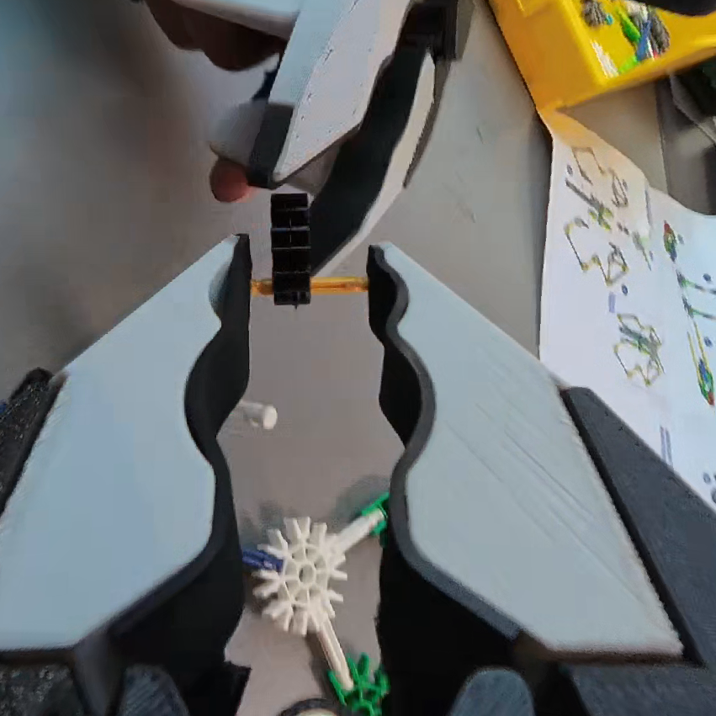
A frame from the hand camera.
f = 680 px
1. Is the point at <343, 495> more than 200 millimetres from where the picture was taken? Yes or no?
Yes
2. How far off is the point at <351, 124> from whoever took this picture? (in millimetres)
Approximately 137 millimetres
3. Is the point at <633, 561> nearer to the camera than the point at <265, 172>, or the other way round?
The point at <633, 561>
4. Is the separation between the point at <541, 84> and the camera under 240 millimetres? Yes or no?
No
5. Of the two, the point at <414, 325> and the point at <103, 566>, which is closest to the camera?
The point at <103, 566>
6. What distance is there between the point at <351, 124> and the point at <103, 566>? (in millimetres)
Approximately 100 millimetres
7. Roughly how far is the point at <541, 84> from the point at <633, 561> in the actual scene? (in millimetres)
Approximately 421 millimetres
